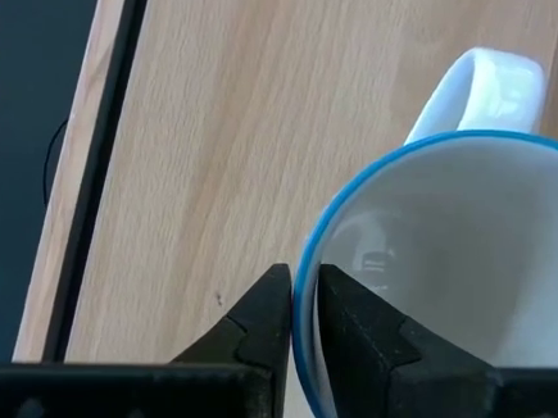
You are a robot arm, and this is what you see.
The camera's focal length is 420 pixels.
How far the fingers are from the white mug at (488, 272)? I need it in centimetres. 6.0
